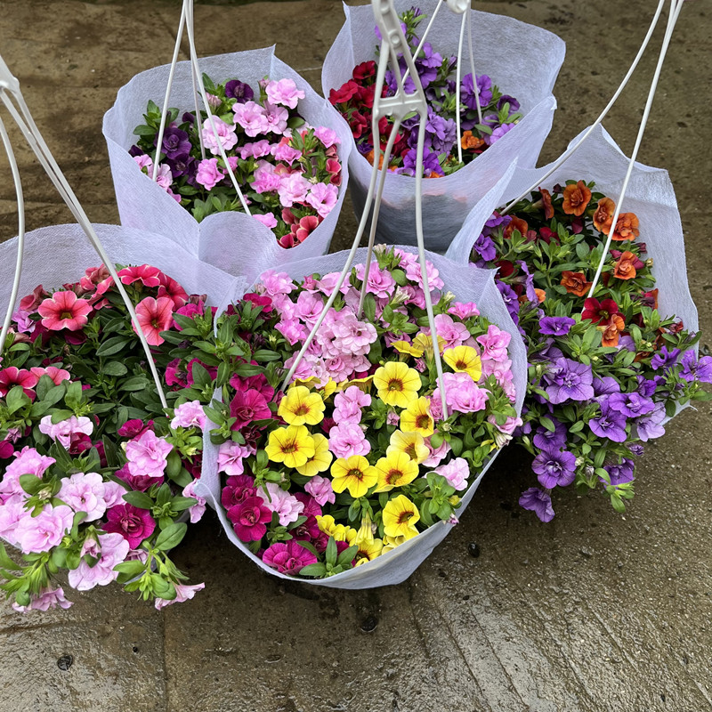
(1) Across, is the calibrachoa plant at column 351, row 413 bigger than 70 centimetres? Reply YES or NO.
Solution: NO.
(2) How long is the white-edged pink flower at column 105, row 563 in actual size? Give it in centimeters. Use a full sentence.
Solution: From one end to the other, the white-edged pink flower at column 105, row 563 is roughly 5.8 centimetres.
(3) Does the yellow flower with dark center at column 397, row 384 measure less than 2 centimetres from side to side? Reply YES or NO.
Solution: NO.
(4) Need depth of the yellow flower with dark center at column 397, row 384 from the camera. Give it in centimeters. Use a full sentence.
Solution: The image puts the yellow flower with dark center at column 397, row 384 at a depth of 92.4 centimetres.
